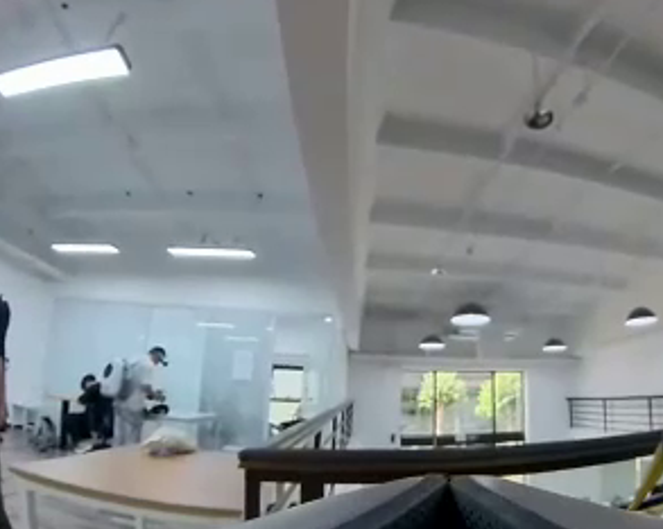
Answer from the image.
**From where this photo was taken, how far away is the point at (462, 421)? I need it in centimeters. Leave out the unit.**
553.7

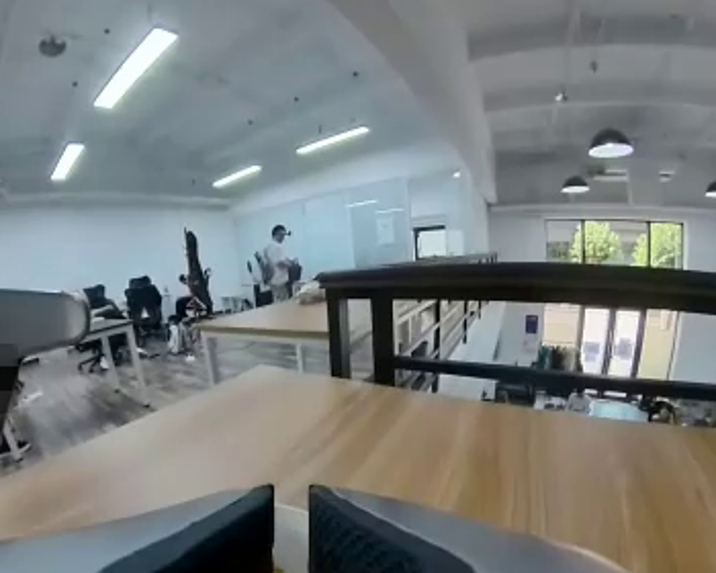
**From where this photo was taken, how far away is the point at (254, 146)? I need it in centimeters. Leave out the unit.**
616.6

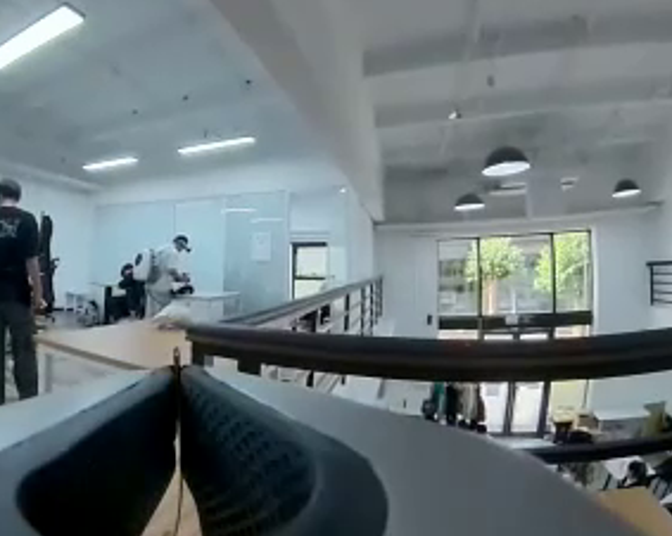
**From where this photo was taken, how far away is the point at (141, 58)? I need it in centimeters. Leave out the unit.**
347.0

